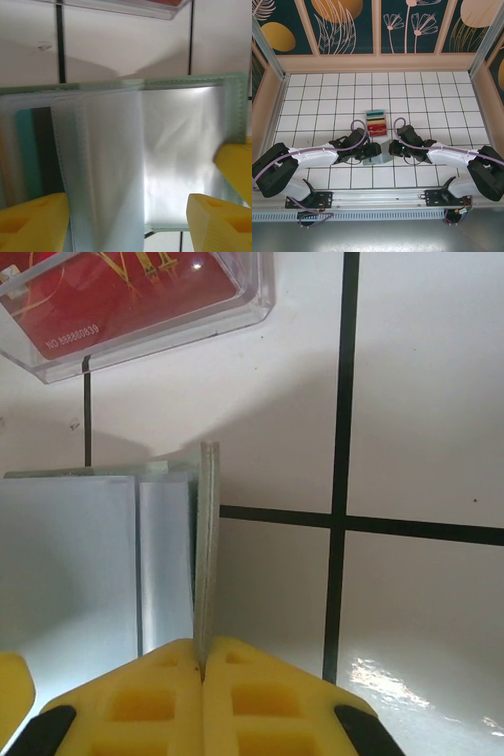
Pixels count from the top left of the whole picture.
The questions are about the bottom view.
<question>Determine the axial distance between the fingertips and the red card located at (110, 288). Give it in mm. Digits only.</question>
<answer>72</answer>
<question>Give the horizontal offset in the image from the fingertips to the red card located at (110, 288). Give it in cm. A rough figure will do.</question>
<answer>left: 3</answer>
